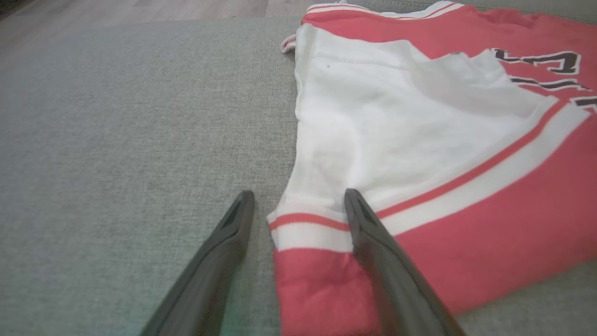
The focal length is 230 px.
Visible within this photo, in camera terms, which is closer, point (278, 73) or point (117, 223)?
point (117, 223)

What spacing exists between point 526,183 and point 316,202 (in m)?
0.087

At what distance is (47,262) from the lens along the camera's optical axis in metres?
0.088

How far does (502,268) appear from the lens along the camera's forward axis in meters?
0.078

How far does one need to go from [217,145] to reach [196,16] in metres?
1.231

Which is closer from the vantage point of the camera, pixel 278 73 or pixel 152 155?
pixel 152 155

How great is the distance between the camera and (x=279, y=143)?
0.117 metres

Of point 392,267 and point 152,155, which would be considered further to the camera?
point 152,155

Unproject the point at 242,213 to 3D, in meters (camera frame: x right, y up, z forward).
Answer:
(-0.021, -0.014, 0.087)

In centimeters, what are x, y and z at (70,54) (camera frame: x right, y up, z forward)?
(-20.6, 11.2, 19.5)

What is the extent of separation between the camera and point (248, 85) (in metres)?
0.146

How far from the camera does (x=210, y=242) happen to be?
2.92 inches

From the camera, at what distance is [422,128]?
107mm

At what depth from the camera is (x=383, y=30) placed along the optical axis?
179 mm

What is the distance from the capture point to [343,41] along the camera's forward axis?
14.0 centimetres

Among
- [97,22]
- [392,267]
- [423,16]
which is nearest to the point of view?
[392,267]

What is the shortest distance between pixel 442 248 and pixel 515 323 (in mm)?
33

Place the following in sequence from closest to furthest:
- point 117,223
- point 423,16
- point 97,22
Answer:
1. point 117,223
2. point 423,16
3. point 97,22

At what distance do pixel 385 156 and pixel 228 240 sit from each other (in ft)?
0.251

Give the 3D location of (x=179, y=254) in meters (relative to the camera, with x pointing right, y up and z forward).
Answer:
(-0.046, -0.030, 0.088)

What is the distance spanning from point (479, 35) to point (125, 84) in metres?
0.273

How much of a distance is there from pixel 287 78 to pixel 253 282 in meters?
0.123

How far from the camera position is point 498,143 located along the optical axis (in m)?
0.099
